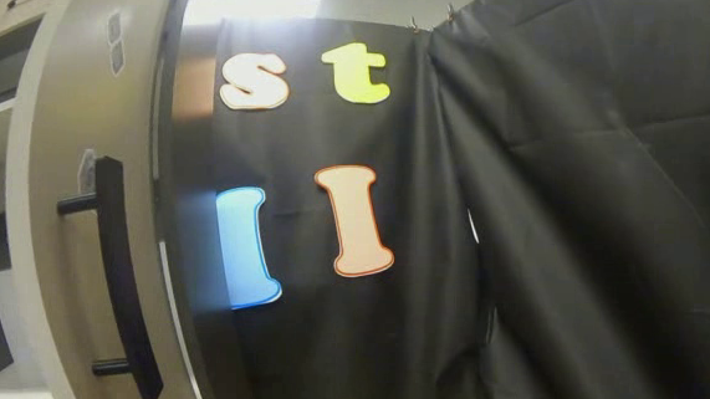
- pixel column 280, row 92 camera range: 102.6cm
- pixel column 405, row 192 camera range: 108.0cm
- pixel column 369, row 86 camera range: 114.3cm
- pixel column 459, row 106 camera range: 110.1cm
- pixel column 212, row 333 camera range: 45.9cm
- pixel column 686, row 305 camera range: 46.2cm
